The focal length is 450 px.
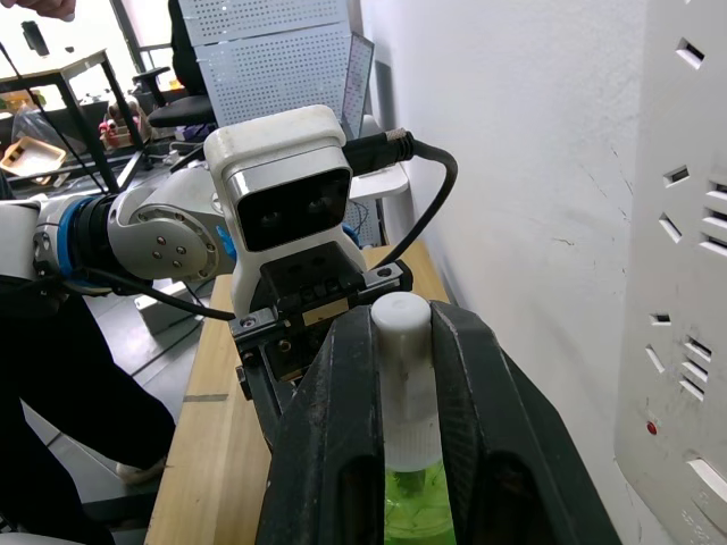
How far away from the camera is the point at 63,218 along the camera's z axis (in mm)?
265

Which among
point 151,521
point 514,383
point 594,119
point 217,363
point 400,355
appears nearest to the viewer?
point 514,383

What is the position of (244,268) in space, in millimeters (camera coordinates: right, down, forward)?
(-50, 0, 185)

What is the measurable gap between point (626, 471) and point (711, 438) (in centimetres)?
5.8

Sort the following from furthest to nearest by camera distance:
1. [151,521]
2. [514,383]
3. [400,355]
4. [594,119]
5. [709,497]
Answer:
[151,521] → [594,119] → [709,497] → [400,355] → [514,383]

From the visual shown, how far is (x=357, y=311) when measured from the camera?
95mm

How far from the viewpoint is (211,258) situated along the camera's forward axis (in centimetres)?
24.5

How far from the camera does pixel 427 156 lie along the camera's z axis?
18.4 centimetres

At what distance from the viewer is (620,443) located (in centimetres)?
16.8

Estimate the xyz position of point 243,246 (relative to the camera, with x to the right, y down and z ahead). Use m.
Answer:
(-0.047, -0.009, 0.173)

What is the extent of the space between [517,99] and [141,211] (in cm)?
23.2

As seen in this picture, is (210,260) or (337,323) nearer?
(337,323)

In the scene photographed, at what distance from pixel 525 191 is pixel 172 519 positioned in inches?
13.76

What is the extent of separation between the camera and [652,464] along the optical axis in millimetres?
152

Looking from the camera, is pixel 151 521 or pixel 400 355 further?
pixel 151 521

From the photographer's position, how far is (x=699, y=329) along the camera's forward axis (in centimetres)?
11.6

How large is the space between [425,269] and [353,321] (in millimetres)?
494

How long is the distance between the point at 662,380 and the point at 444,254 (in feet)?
1.461

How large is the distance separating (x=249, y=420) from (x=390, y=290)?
0.274 m

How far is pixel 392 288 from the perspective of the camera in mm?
187

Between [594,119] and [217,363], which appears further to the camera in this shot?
[217,363]

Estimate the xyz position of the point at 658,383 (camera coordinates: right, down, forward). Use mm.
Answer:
(92, 36, 137)

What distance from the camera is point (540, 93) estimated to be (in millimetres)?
241
